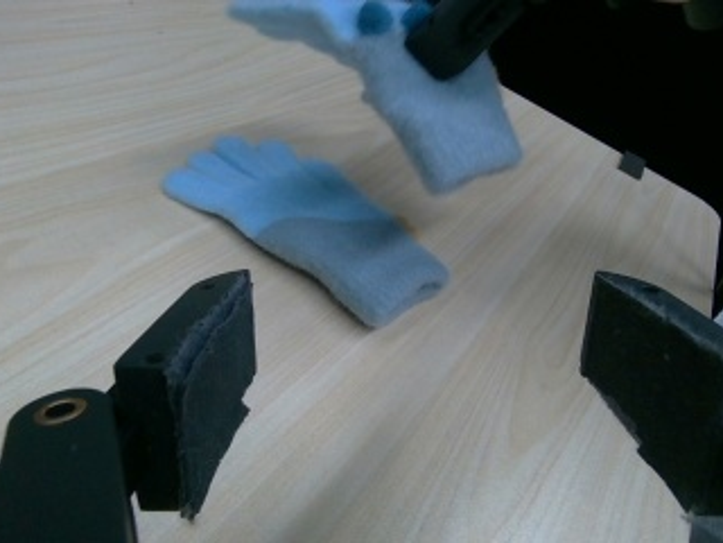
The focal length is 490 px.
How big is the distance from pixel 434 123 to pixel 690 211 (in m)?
0.32

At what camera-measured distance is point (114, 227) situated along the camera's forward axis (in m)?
0.20

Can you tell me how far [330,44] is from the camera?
6.71 inches

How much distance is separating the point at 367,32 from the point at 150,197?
121 mm

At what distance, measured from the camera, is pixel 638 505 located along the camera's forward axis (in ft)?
0.59

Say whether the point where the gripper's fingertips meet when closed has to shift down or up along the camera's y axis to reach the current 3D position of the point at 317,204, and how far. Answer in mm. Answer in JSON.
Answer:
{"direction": "up", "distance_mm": 39}

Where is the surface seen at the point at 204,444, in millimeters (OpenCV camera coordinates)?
(-24, 27, 76)

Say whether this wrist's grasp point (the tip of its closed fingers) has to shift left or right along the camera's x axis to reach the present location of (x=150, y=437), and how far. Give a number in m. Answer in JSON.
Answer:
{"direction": "left", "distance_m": 0.043}

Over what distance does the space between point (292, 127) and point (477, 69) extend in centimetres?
14.1

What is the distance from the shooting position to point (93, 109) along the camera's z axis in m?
0.26

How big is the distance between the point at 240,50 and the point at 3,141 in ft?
0.60

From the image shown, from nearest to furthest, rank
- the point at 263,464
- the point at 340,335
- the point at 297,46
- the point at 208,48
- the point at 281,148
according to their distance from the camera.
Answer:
the point at 263,464, the point at 340,335, the point at 281,148, the point at 208,48, the point at 297,46

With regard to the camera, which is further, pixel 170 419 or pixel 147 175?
pixel 147 175

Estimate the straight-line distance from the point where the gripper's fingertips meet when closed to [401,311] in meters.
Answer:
0.09

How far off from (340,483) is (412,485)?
0.02m

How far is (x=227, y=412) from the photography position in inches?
3.42

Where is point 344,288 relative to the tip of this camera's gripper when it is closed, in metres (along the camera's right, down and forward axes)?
(-0.020, -0.001, 0.082)

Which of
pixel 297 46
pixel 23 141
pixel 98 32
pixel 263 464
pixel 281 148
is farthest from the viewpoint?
pixel 297 46

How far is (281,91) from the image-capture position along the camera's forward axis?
0.33 m

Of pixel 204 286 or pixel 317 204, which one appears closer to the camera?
pixel 204 286

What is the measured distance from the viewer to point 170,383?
0.07 metres

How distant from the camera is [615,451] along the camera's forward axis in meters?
0.19

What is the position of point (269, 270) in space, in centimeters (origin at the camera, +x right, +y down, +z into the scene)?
(-3.9, 0.0, 21.1)

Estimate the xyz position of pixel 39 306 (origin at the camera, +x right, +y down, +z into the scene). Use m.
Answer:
(-0.109, 0.012, 0.169)

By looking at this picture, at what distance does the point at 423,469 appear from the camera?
0.544ft

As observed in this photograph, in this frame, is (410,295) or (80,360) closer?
(80,360)

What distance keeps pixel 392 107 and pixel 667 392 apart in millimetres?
130
